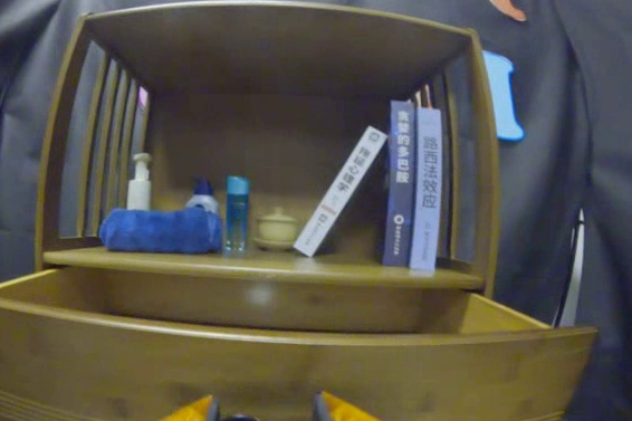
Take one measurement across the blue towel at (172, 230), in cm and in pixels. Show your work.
Physical span ≈ 17.9 cm
Opposite edges: (99, 230), (221, 230)
Apparent span = 221 - 99 = 122 px
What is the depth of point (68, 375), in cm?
18.2
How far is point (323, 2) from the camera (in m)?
0.744
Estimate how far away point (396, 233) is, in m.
0.514
